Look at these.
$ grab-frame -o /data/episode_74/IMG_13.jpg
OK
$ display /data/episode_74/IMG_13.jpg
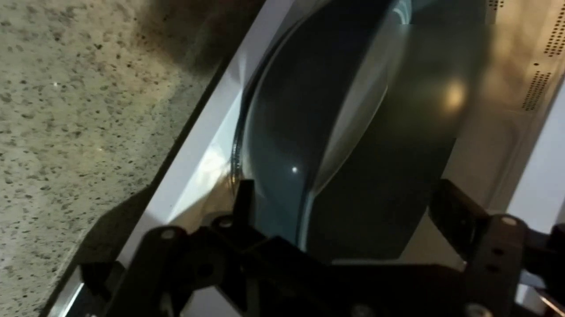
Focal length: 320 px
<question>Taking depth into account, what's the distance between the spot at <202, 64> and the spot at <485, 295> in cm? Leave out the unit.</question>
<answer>27.7</answer>
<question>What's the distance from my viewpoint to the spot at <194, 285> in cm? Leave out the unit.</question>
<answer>11.4</answer>
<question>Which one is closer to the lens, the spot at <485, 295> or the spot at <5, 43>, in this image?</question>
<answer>spot at <485, 295></answer>
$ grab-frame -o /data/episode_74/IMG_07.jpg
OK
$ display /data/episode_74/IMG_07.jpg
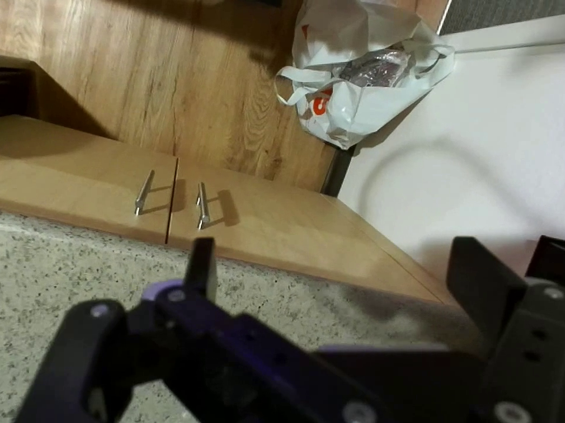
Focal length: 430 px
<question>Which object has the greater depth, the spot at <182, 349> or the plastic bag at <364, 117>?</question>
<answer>plastic bag at <364, 117></answer>
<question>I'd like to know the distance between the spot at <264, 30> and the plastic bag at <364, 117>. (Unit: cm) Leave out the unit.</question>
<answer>46.0</answer>
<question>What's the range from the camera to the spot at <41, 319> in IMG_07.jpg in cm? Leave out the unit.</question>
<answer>40.9</answer>
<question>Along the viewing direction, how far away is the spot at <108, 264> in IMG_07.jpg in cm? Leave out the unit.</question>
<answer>40.7</answer>
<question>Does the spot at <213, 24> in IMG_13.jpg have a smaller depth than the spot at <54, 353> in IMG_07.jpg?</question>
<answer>no</answer>
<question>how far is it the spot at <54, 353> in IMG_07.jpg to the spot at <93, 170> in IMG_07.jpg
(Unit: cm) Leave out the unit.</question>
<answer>73.6</answer>
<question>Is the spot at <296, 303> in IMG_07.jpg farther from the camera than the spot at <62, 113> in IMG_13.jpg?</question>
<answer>yes</answer>
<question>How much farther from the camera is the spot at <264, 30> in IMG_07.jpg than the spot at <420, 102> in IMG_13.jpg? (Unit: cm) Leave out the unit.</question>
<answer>80.7</answer>
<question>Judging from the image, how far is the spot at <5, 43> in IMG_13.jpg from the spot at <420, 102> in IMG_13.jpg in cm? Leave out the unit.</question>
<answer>37.0</answer>
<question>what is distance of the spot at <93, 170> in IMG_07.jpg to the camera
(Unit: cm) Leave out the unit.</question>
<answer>75.6</answer>
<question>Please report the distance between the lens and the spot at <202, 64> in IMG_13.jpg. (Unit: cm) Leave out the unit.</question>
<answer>29.4</answer>
